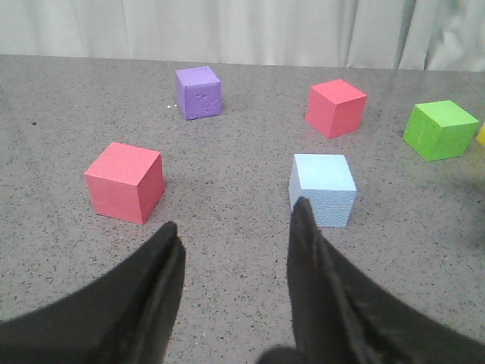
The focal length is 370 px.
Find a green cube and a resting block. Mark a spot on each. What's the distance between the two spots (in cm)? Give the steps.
Green cube: at (440, 129), depth ~ 49.8 cm
Resting block: at (336, 105), depth ~ 53.0 cm
Gap across the image ~ 13.5 cm
Depth gap = 53.0 - 49.8 = 3.2 cm
Distance = sqrt(gap across the image**2 + depth gap**2) = sqrt(13.5**2 + 3.2**2) = 13.9 cm
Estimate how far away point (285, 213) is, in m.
0.44
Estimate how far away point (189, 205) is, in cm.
44.9
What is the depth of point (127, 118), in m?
0.59
